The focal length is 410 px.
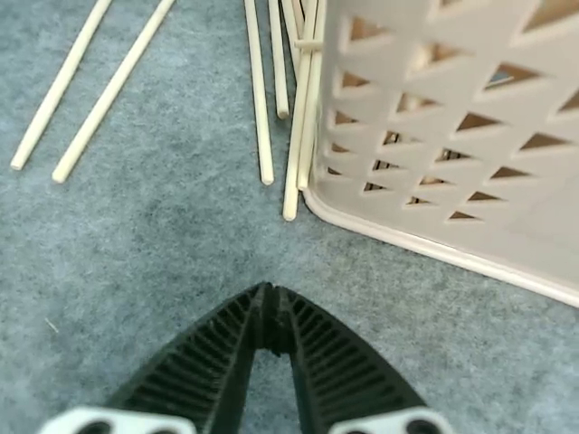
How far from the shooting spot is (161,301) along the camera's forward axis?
15.8cm

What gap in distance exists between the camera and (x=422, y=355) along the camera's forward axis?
152 mm

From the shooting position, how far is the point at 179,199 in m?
0.178

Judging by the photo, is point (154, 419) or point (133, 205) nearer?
point (154, 419)

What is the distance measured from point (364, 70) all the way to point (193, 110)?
0.407 ft

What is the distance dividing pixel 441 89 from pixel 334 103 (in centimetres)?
3.0

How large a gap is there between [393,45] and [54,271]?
0.150m

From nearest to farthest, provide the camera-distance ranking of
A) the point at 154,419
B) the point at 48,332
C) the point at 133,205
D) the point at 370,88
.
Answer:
the point at 154,419, the point at 370,88, the point at 48,332, the point at 133,205

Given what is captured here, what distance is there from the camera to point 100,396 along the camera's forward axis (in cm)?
14.2

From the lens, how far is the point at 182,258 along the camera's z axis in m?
0.166

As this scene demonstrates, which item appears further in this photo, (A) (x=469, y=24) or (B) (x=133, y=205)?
(B) (x=133, y=205)

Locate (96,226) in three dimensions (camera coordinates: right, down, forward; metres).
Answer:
(-0.085, 0.004, 0.171)

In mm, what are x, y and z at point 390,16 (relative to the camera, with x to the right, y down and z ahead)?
(18, -41, 83)

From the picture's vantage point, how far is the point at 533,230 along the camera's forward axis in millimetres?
133

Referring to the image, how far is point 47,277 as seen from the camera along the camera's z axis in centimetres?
16.1

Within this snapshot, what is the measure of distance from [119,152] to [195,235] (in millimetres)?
57

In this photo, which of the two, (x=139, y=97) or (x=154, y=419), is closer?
(x=154, y=419)

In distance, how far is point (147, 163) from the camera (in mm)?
186

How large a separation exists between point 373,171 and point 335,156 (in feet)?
0.045

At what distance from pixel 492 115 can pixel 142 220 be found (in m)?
0.138

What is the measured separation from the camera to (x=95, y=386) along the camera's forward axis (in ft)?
0.470

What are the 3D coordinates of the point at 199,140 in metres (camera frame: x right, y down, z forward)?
(-0.048, -0.036, 0.193)

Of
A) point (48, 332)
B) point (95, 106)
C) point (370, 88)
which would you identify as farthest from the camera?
point (95, 106)
